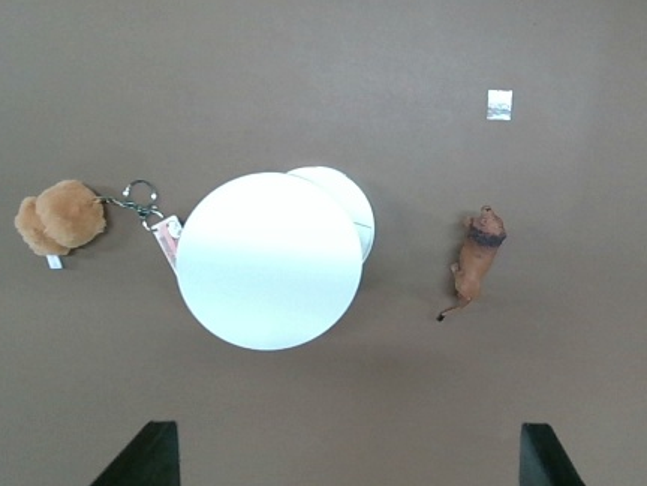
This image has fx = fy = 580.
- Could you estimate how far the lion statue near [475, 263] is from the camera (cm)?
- 54.6 centimeters
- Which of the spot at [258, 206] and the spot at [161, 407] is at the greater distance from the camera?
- the spot at [161, 407]
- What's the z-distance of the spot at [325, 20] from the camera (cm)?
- 56.0 centimeters
